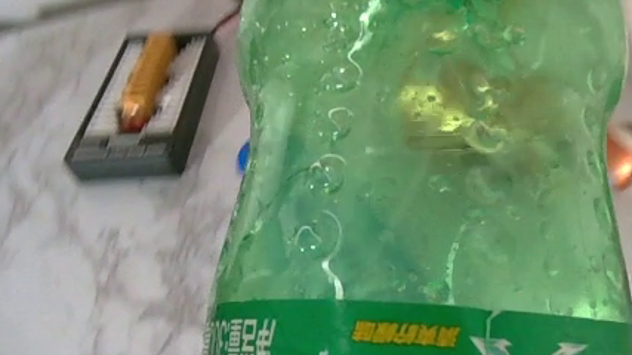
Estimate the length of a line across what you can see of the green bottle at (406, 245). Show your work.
Physical size ≈ 5.0 cm
Opposite edges: (224, 245), (619, 245)
Size in pixels = 619 − 224 = 395 px
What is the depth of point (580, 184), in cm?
7.3
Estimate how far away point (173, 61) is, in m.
0.41
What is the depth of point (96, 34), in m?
0.47
